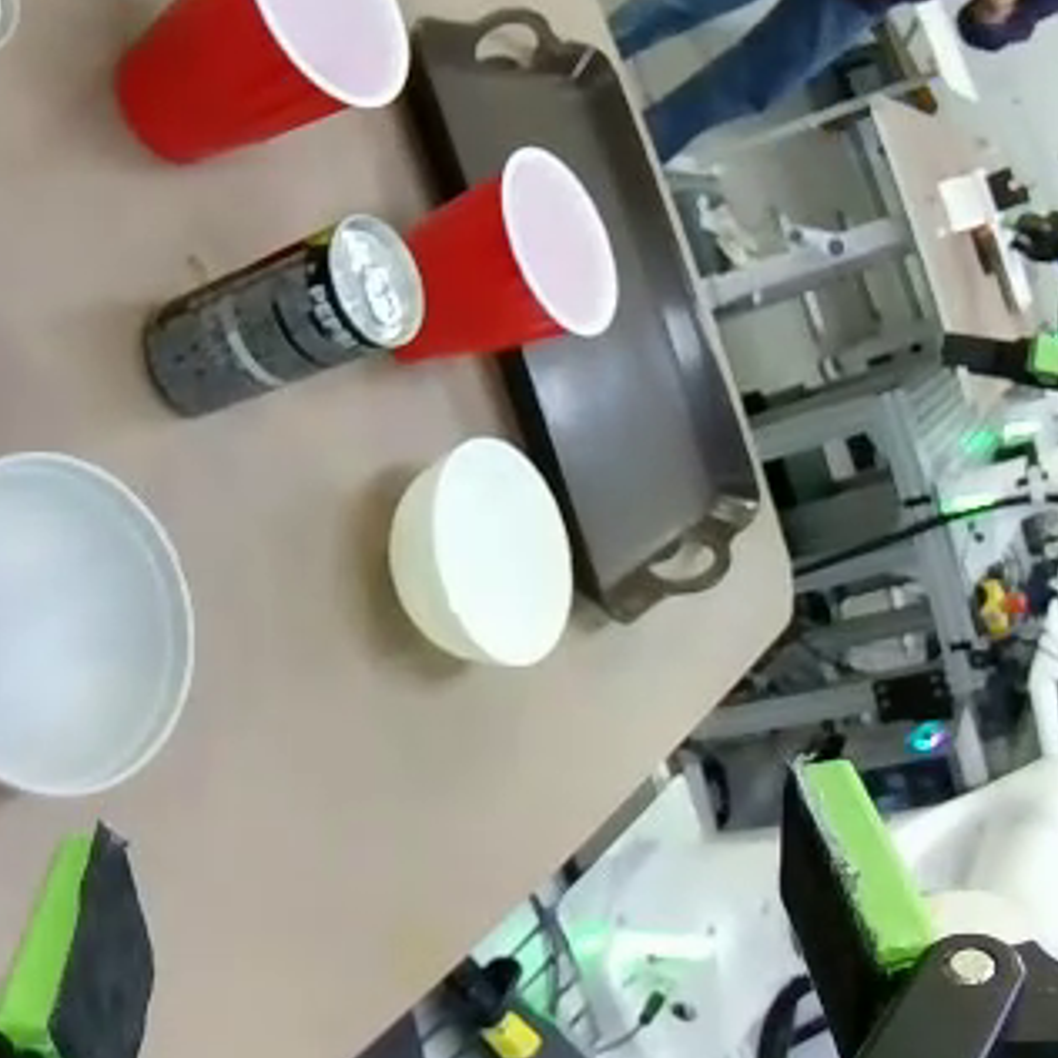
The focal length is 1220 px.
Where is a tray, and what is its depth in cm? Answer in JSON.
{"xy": [631, 420], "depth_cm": 87.0}
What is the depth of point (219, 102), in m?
0.533
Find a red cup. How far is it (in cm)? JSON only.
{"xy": [286, 35], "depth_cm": 51.8}
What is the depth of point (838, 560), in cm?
259.3
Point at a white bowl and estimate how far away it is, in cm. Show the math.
Pixel: (41, 614)
Endpoints: (43, 453), (43, 791)
Apparent size = 791 - 453 = 338 px
Physical size ≈ 12.3 cm
Depth = focal length * physical size / apparent size = 1220 * 12.3 / 338 = 44.4 cm
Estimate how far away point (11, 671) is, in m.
0.424
